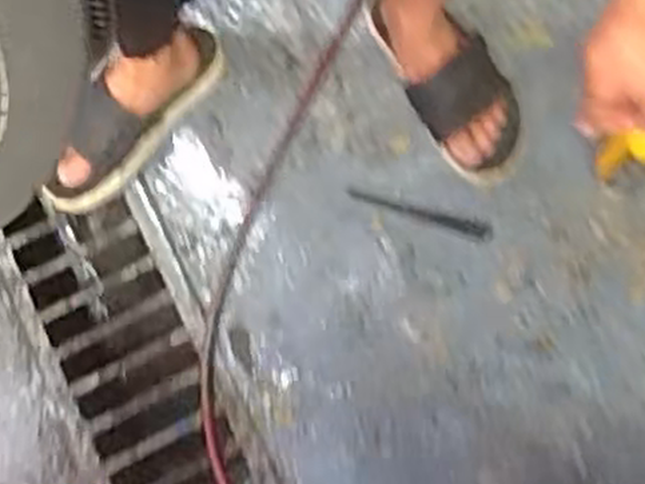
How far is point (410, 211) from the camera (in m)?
1.169
